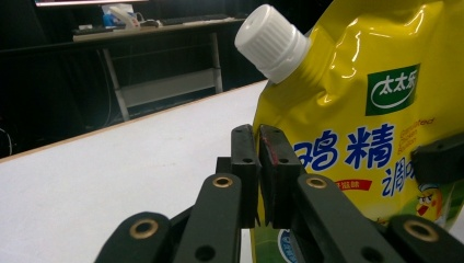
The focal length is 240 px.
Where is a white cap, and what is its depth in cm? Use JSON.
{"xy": [271, 43], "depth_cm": 9.2}
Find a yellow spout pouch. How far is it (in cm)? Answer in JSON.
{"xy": [368, 102], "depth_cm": 9.9}
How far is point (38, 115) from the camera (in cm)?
150.3
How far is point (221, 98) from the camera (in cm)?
54.9
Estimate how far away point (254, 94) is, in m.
0.550
